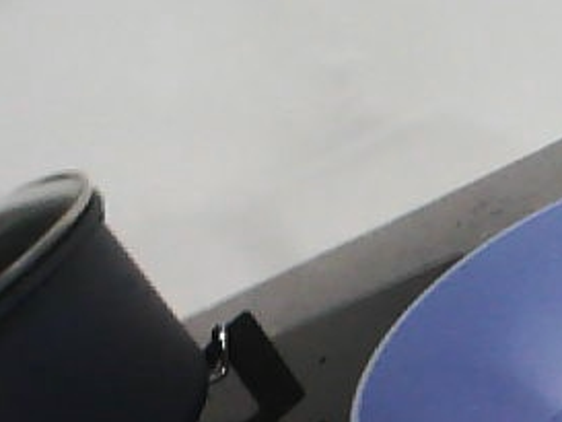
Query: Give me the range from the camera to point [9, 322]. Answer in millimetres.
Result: ~312 millimetres
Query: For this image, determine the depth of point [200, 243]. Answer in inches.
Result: ~25.5 inches
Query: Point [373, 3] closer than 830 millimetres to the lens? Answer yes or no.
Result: Yes
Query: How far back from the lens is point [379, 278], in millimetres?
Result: ~548 millimetres
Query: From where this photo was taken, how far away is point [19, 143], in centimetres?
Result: ~63.9 centimetres
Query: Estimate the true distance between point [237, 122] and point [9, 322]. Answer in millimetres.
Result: ~314 millimetres
